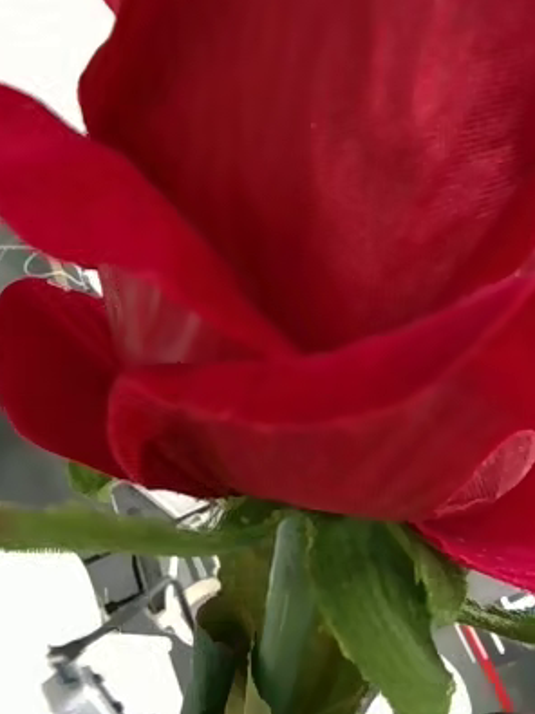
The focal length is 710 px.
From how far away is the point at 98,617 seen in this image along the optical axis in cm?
98.6

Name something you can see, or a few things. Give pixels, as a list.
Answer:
- bloom [353, 178]

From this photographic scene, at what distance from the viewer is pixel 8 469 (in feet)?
9.39

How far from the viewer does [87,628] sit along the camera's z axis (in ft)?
3.05

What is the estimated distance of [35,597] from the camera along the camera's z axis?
81.8cm

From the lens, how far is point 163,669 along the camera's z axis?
0.80 meters

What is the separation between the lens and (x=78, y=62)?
2.06 m

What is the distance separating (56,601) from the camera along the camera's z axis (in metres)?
0.87
